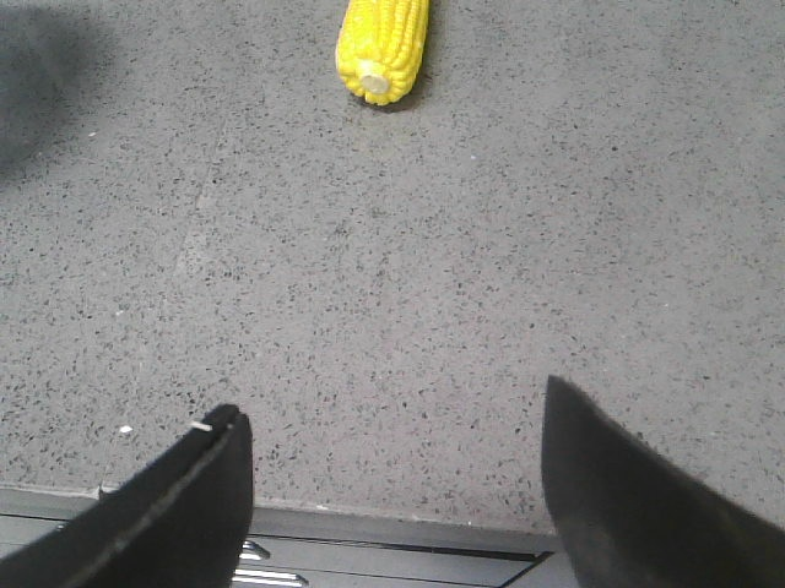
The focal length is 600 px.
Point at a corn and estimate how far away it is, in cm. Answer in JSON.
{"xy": [380, 45], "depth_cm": 35.2}
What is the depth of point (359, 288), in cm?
31.2
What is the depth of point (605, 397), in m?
0.28
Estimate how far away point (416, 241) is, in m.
0.33
